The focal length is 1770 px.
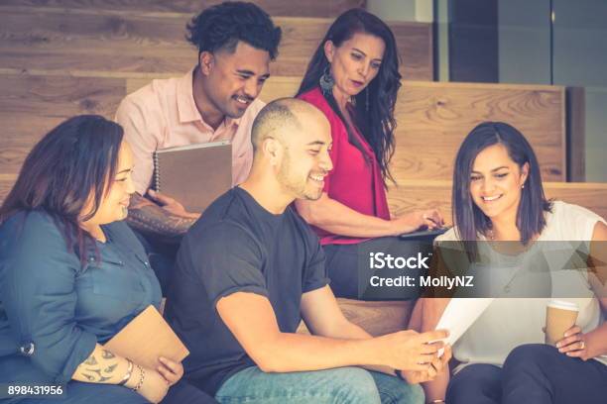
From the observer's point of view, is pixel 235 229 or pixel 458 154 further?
pixel 458 154

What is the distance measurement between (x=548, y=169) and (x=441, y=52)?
1071mm

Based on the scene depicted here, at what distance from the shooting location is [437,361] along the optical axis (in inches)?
137

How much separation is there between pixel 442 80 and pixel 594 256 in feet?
8.37

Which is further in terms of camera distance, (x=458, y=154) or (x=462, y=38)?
(x=462, y=38)

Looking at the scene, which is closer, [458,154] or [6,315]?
[6,315]

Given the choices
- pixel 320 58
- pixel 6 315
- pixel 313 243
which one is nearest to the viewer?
pixel 6 315

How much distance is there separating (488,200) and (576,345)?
1.91 feet

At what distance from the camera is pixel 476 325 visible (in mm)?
4016

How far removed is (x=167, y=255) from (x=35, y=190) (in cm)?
100

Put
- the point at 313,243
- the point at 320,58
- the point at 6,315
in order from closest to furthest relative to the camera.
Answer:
the point at 6,315 → the point at 313,243 → the point at 320,58

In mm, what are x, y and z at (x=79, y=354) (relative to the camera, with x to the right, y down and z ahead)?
(-403, 276, 3196)

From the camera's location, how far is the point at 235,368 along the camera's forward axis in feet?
11.5

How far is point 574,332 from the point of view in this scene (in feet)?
12.1

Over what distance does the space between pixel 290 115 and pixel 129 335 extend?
681 mm

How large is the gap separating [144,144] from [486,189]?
0.92 m

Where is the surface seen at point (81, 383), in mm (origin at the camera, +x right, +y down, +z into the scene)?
(-405, 332, 3239)

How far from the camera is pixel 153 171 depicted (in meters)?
4.46

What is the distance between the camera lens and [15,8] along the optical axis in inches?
240

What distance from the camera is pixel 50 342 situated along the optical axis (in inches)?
124

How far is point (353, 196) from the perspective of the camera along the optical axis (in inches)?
182

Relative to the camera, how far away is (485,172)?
4198 mm

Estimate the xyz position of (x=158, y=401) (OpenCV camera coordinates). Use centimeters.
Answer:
(-28, 38, 336)
